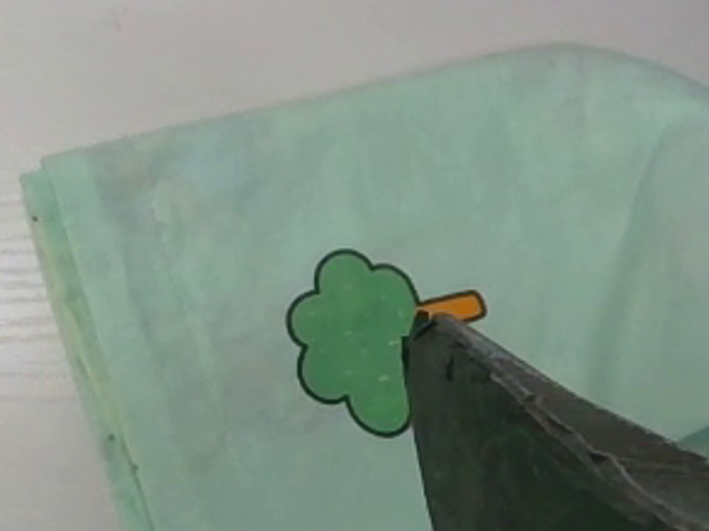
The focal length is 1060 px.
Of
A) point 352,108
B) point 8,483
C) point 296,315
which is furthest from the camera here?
point 352,108

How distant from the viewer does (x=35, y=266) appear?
295mm

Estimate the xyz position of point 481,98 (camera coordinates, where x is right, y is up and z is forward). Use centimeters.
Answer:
(3.8, 5.3, 34.0)

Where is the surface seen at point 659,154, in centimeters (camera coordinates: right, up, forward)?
(8.9, 3.4, 33.2)

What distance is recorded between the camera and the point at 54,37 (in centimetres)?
31.9

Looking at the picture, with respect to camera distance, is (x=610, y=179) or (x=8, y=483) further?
(x=610, y=179)

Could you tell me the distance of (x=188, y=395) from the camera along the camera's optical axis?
28.7cm

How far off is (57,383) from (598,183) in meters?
0.172

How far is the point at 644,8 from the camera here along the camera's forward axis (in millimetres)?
386

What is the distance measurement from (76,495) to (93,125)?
111mm

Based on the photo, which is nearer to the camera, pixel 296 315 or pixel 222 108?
pixel 296 315

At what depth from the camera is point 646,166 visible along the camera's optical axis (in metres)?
0.333

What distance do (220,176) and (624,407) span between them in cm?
12.9

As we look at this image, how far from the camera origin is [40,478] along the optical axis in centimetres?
27.7

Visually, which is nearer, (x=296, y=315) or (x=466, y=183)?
(x=296, y=315)

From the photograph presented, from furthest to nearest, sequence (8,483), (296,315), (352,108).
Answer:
(352,108) > (296,315) > (8,483)

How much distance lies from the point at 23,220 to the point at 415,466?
0.433 feet

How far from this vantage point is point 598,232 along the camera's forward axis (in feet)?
1.085

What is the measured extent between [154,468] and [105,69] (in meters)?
0.126

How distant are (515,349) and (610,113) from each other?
0.262ft

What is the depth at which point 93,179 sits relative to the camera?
0.297 m

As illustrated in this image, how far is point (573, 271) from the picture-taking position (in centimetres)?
32.8

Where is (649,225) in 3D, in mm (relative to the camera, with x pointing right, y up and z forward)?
(84, 12, 324)
